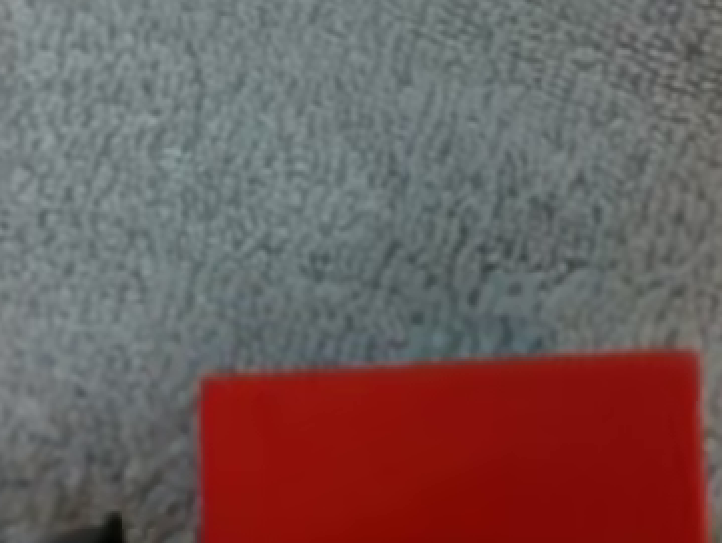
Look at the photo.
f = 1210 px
The camera sees point [695, 414] at a depth of 3.9 in.
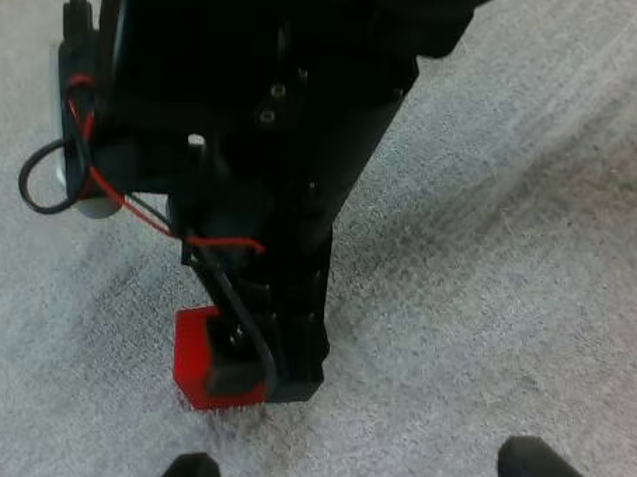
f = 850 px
The camera sees point [552, 66] at a depth of 20.7 in.
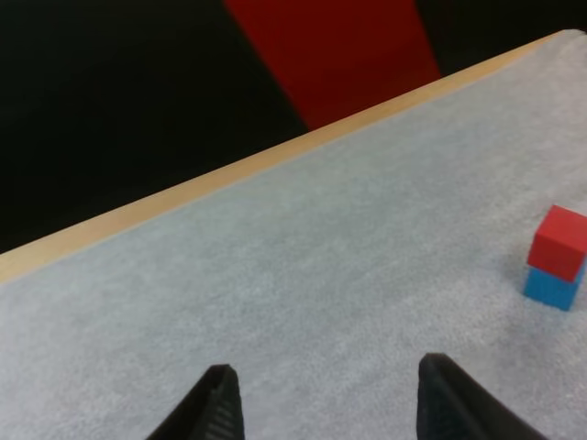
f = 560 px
The camera sees point [374, 47] at a depth of 41.4 in.
